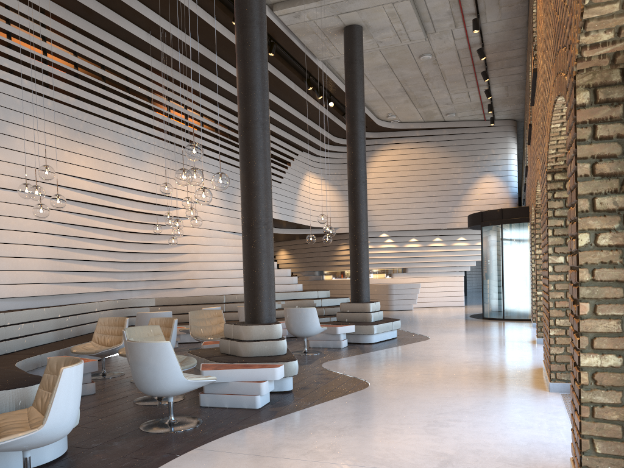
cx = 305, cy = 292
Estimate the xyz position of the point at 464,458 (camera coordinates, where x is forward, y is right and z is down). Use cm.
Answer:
(357, 106, 111)

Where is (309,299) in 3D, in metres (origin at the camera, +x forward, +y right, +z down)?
(12.01, 0.08, 0.16)

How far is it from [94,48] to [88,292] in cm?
415

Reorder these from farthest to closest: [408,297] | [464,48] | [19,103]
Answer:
1. [408,297]
2. [464,48]
3. [19,103]

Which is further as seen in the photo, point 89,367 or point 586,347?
point 89,367

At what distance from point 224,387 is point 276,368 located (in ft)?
1.78

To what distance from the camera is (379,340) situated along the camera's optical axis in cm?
983

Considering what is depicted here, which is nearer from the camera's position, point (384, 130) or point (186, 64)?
point (186, 64)

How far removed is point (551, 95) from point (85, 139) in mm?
6824

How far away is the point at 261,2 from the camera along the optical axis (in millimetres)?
6226

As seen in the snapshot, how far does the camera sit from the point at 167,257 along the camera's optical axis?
10.8 m

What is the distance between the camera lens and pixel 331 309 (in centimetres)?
1182

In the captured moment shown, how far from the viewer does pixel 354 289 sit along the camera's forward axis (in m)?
10.4

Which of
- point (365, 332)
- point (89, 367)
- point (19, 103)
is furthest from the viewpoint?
point (365, 332)

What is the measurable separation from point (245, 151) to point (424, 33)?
6571 millimetres

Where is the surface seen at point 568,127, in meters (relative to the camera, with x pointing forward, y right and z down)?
(3.06, 1.49, -0.94)

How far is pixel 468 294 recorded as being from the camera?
30.1 meters

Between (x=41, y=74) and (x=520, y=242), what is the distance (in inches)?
419

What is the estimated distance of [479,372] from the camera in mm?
6585

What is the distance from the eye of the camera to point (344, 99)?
14.4m

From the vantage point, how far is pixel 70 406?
3.21m

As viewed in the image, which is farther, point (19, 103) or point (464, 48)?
point (464, 48)

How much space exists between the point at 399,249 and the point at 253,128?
1320 centimetres
